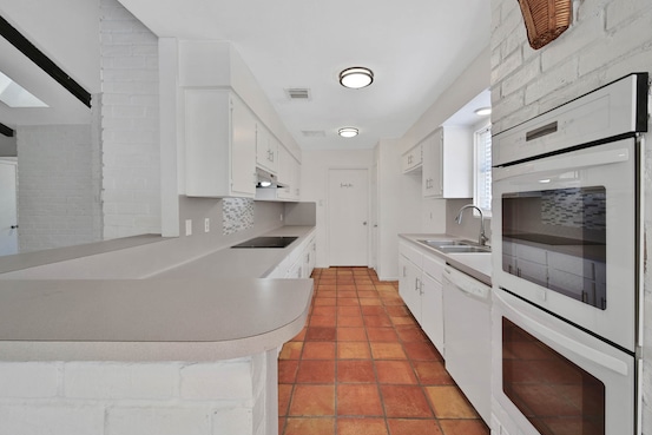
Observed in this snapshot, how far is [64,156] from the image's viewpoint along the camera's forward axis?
334 centimetres

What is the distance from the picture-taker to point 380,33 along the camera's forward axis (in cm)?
176

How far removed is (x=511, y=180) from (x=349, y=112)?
2.49 metres

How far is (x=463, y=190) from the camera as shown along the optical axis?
275 cm

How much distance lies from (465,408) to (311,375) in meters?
1.00

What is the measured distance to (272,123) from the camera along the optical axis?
10.2ft

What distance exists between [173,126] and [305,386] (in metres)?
1.96

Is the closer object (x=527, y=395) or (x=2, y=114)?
(x=527, y=395)

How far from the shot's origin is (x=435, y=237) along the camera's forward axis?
322 cm

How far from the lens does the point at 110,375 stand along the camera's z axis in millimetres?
616

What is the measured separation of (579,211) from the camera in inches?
32.4

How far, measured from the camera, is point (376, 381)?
197 centimetres

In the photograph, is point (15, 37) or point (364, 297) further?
point (364, 297)

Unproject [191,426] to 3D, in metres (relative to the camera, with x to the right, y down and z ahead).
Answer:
(-0.29, 0.45, 0.62)

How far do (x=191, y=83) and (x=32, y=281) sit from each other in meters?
1.44

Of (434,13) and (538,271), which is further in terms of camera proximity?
(434,13)

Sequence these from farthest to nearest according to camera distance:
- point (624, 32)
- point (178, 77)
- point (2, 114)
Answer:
point (2, 114), point (178, 77), point (624, 32)

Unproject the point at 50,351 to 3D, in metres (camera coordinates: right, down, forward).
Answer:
(-0.54, 0.26, 0.56)

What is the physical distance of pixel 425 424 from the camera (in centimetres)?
160

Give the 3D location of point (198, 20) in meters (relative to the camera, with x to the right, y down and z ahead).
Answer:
(-0.76, -1.17, 1.67)

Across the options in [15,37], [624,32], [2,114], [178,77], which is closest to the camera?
[624,32]

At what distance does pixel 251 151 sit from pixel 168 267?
114 centimetres

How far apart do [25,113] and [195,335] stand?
14.7ft
